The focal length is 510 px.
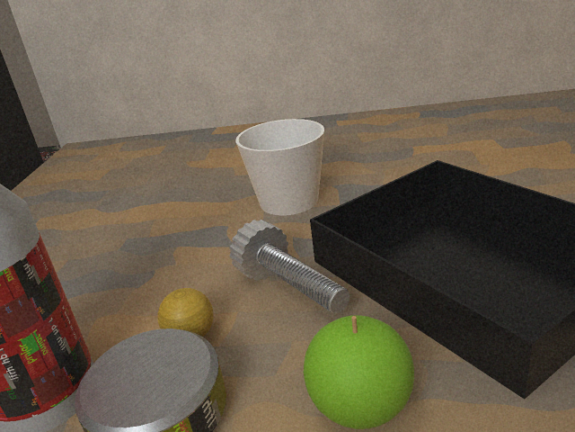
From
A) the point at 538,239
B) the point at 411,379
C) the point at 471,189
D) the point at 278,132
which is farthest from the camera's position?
the point at 278,132

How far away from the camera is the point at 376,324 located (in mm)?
283

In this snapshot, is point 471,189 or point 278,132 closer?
point 471,189

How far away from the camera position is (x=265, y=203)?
52.6 centimetres

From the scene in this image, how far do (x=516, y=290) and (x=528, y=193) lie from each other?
94 mm

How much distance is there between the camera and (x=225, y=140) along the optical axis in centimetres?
74.9

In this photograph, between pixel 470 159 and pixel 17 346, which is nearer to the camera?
pixel 17 346

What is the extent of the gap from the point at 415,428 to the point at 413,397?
22mm

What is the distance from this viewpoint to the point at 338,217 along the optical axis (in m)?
0.438

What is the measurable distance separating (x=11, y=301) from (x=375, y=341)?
0.200 metres

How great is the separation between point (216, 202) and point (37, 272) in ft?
0.962

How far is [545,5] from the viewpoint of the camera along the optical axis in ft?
2.315

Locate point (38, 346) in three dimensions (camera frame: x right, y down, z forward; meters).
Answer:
(-0.146, 0.076, 0.295)

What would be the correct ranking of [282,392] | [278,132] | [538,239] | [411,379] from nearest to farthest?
1. [411,379]
2. [282,392]
3. [538,239]
4. [278,132]

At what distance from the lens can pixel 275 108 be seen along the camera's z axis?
79.2 cm

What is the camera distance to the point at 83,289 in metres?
0.451

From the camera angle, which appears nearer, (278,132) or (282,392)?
(282,392)

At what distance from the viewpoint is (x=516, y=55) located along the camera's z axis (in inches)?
29.10

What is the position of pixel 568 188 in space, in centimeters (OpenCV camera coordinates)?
(27.8, -2.7, 50.0)

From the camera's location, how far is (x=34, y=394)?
0.303 metres

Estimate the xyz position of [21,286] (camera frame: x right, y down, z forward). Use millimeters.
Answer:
(-148, 39, 280)

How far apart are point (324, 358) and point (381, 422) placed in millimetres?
45

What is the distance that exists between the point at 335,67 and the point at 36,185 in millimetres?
456
